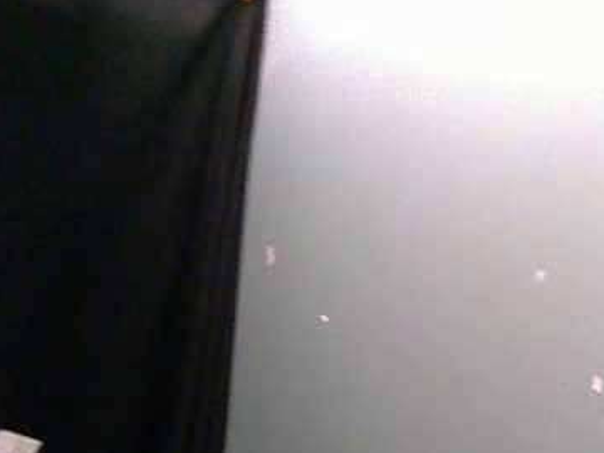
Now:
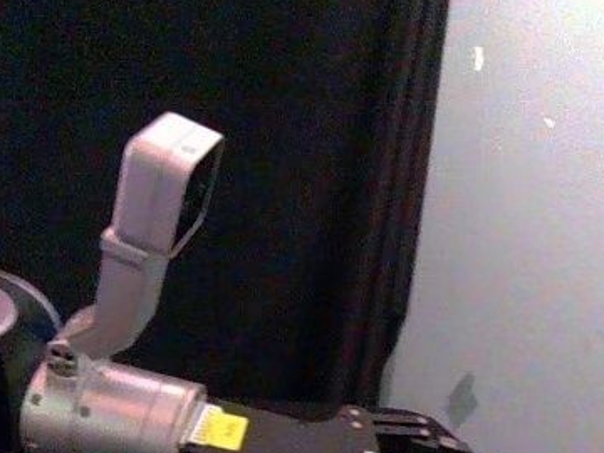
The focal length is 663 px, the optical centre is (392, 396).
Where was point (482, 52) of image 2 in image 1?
[273, 251]
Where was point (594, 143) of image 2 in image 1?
[355, 342]
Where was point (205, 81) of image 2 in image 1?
[24, 276]
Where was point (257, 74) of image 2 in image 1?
[74, 268]
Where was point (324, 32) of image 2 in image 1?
[136, 232]
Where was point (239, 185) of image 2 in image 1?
[59, 363]
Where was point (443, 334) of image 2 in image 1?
out of view
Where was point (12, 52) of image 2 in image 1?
out of view
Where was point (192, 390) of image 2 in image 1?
out of view
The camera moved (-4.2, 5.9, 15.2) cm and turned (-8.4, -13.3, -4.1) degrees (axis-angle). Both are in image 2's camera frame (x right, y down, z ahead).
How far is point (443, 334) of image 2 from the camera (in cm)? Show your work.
In image 1: out of view, so can't triangulate
Depth by eye: about 85.6 cm
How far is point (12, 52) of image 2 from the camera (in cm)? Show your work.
In image 1: out of view, so can't triangulate
Depth by eye: about 73.3 cm
